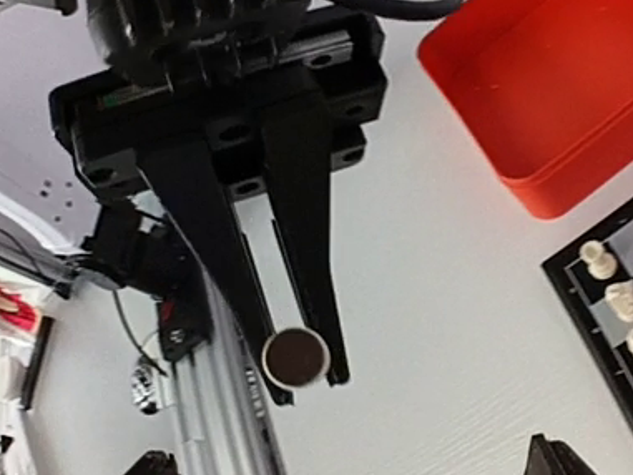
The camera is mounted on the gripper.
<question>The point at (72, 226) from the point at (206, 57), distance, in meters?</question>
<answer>It's about 0.419 m.</answer>
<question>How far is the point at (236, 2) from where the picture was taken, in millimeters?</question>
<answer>About 81 mm.</answer>
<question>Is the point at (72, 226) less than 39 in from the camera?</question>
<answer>Yes</answer>
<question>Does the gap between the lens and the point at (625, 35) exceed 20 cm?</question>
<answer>Yes</answer>
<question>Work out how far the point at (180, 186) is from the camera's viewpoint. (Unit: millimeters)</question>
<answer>Roughly 146 mm from the viewpoint.</answer>
